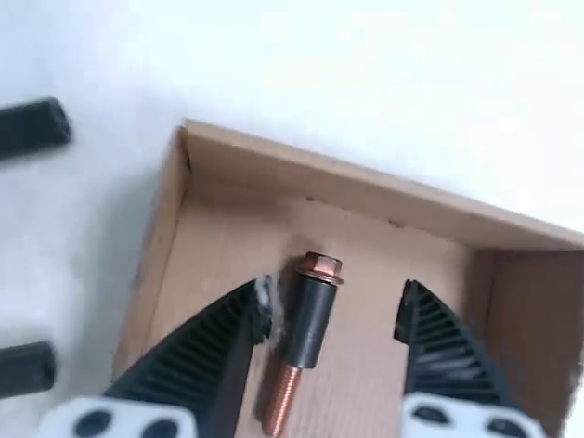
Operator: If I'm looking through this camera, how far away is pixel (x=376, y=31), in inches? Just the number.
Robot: 8.0
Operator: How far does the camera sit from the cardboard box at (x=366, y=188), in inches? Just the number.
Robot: 5.6
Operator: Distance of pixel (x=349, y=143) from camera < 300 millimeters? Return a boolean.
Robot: true
